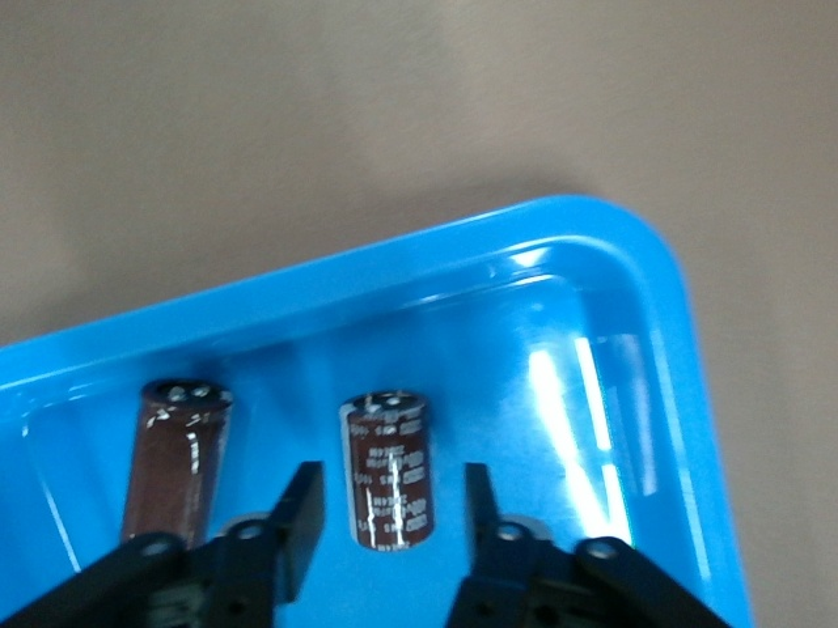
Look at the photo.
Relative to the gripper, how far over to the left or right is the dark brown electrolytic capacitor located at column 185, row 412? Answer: left 0.067 metres
